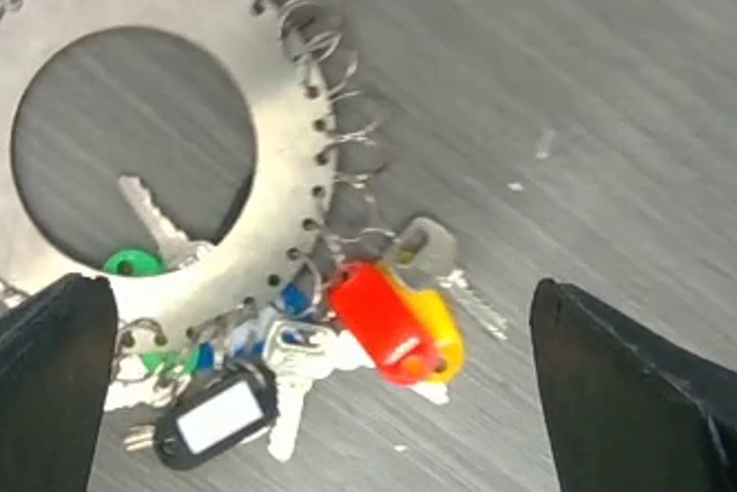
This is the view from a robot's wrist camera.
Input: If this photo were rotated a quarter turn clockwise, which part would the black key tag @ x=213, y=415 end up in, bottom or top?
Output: top
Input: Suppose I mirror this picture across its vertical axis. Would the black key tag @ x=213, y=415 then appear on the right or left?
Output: right
